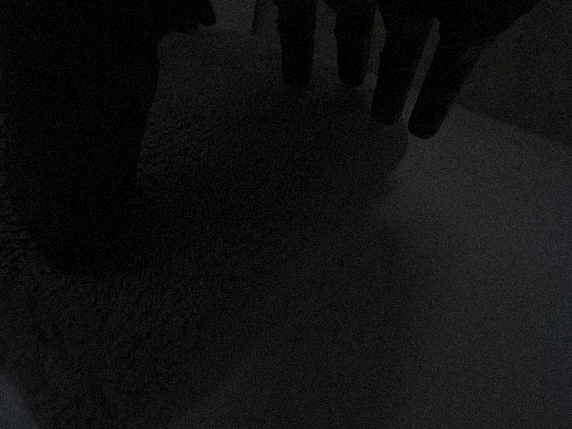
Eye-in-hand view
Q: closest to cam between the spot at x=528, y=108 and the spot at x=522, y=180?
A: the spot at x=522, y=180
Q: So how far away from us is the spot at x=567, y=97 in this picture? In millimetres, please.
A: 505 millimeters
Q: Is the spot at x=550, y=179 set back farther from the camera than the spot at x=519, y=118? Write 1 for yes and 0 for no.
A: 0
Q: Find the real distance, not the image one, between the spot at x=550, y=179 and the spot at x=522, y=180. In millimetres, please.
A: 47 millimeters
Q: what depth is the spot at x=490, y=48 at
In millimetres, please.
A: 552 millimeters
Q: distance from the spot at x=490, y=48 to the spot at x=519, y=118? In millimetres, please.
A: 120 millimeters
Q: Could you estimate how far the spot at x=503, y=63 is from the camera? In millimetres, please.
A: 546 millimeters
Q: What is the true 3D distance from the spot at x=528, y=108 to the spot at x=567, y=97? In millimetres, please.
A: 47 millimeters
